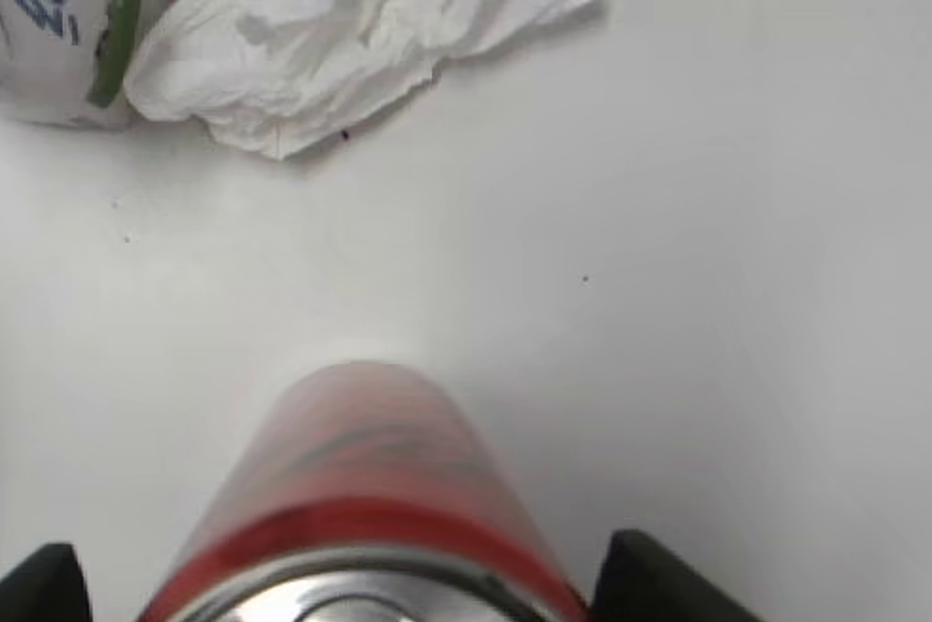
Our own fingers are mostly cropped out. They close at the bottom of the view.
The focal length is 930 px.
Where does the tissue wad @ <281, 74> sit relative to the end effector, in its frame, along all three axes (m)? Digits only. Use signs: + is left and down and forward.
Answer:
(0.011, -0.059, 0.098)
